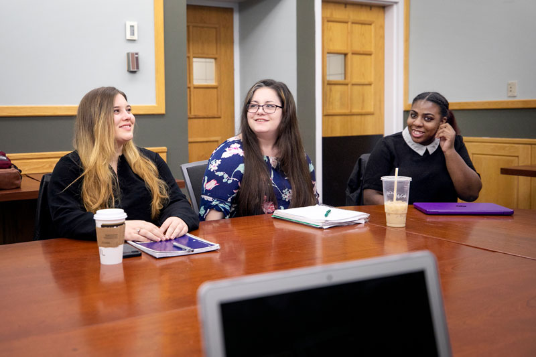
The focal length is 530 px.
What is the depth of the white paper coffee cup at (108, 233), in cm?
130.8
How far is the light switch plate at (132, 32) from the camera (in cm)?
389.6
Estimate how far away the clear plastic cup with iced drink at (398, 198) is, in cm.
176.9
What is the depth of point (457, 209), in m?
1.990
